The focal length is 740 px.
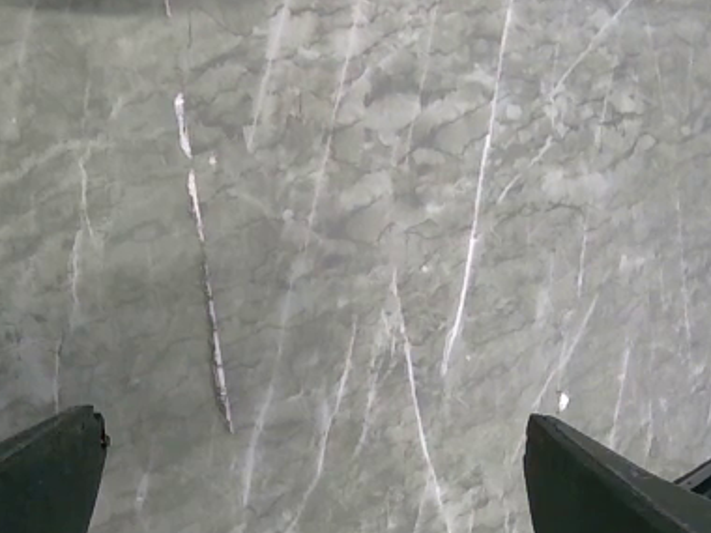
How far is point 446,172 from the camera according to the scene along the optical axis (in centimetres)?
29.4

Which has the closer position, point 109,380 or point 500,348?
point 109,380

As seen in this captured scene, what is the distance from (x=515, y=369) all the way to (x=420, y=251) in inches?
3.00

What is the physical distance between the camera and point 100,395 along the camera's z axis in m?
0.21

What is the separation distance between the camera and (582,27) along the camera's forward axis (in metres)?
0.35

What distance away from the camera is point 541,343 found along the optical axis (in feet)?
1.09

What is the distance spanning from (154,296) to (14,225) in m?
0.04

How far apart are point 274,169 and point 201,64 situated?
0.128 ft

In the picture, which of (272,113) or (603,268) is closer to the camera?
(272,113)

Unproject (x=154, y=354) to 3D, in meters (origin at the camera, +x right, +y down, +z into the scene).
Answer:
(-0.060, 0.026, 0.217)

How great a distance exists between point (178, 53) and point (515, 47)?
155mm

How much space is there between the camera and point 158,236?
0.22 meters

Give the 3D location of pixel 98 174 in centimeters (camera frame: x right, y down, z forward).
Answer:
(-7.3, -2.6, 20.8)

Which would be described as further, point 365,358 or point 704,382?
point 704,382

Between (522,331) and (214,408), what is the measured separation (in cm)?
15.2

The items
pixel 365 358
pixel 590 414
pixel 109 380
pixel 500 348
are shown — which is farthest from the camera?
pixel 590 414

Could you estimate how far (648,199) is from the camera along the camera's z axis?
1.257ft

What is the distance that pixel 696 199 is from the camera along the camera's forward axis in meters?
0.41

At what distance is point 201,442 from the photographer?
0.23m

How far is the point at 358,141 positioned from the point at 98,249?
0.335 ft

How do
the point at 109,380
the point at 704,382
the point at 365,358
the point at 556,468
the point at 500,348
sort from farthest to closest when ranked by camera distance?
the point at 704,382
the point at 500,348
the point at 365,358
the point at 109,380
the point at 556,468

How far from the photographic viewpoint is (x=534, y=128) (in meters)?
0.33

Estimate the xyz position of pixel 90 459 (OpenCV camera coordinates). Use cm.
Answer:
(-5.2, 3.8, 13.9)
